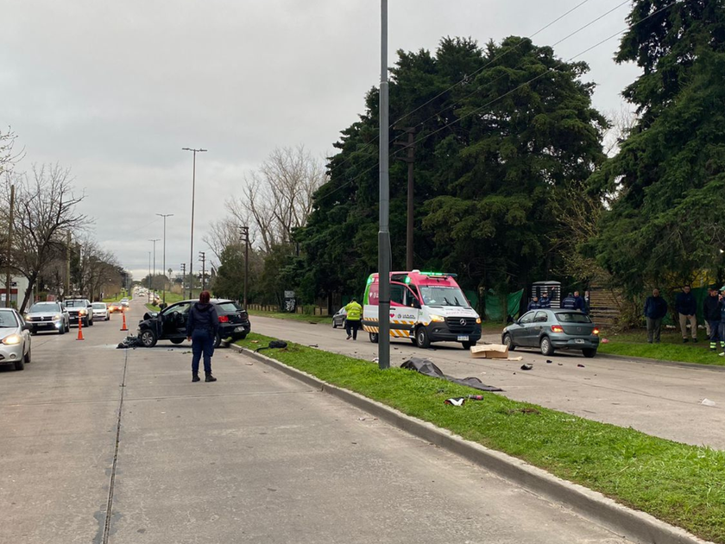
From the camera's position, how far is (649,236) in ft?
66.2

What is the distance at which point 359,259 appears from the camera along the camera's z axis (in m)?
47.9

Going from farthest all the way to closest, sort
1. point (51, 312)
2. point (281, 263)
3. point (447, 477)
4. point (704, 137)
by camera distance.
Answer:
point (281, 263), point (51, 312), point (704, 137), point (447, 477)

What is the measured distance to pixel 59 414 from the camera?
1019 centimetres

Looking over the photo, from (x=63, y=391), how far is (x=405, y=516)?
9.20 meters

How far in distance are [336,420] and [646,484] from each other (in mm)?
4950

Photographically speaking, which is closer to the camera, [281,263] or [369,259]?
[369,259]

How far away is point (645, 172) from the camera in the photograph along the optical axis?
2246 cm

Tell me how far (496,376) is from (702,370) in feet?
20.4

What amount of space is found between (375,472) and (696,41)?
19184 mm

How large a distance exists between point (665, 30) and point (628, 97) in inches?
89.0

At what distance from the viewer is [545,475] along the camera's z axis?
242 inches

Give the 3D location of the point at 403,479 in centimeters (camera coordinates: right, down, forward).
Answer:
(37, 186, 658)

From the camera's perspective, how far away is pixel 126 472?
682 centimetres

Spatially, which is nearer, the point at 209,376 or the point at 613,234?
the point at 209,376

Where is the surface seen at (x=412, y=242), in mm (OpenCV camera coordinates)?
(2270, -1366, 33602)

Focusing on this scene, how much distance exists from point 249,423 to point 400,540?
192 inches

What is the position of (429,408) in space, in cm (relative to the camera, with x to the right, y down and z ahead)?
(86, 176, 943)

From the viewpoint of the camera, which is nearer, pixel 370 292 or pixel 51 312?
pixel 370 292

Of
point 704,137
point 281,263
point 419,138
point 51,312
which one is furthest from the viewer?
point 281,263

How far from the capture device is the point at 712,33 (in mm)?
21520

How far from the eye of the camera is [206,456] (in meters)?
7.50

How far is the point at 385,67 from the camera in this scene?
46.3ft
